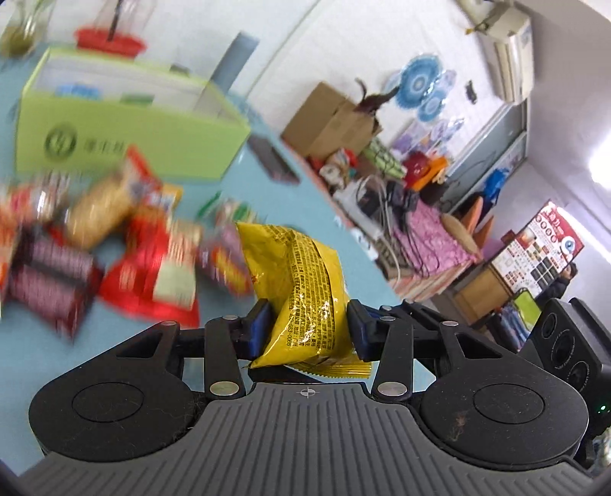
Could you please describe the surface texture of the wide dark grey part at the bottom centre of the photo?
It has a series of parallel raised ridges.

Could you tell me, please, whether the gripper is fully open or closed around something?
Closed around a packet

If I'm looking through this camera, how far away is the spot at pixel [472, 167]? Measure in centimetres.
225.9 cm

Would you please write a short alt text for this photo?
A black robotic gripper holds a yellow packet near a table with assorted snack packets and a green box in a cluttered room.

Say whether the open green box at [126, 130] sits closer to the lens than the yellow snack bag at [298, 290] does. (Y/N)
N

Hey, which is nearer the camera, the spot at pixel [532, 191] or the spot at pixel [236, 80]?
The spot at pixel [236, 80]

